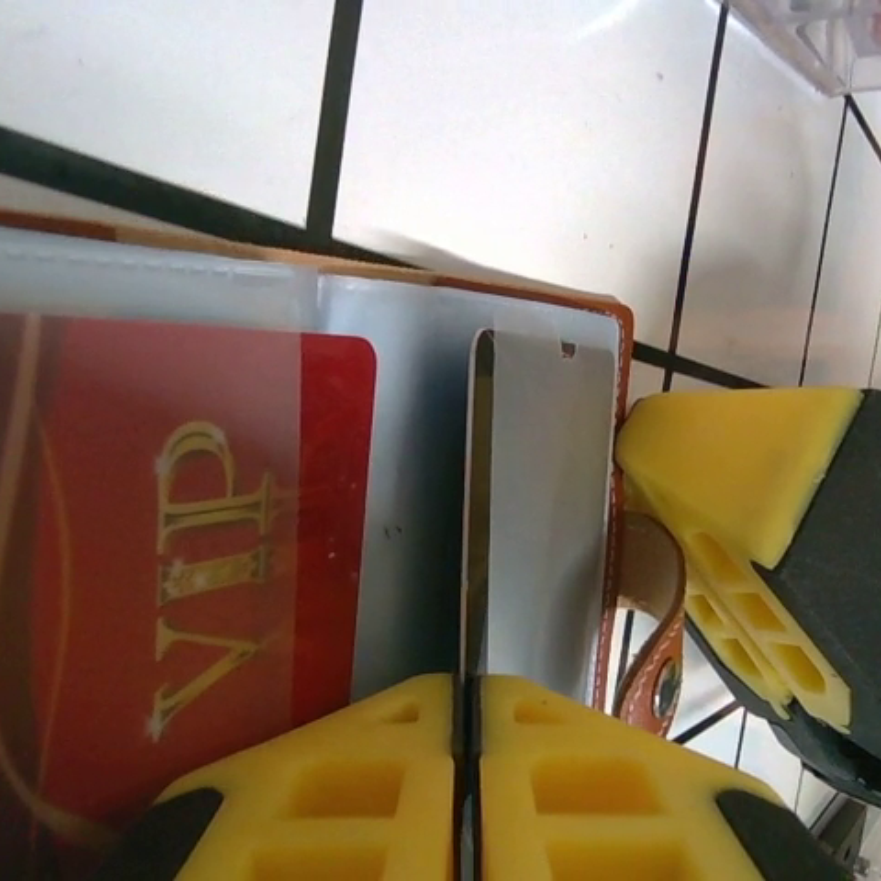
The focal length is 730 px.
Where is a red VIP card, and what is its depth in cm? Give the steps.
Location: (149, 531)
Opposite edges: (123, 322), (123, 823)
Apparent size = 823 - 322 = 501 px
True size ≈ 4.5 cm
Distance = focal length · true size / apparent size = 730 · 4.5 / 501 = 6.6 cm
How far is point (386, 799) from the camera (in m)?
0.07
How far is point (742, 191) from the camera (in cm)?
17.9
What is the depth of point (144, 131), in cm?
6.9
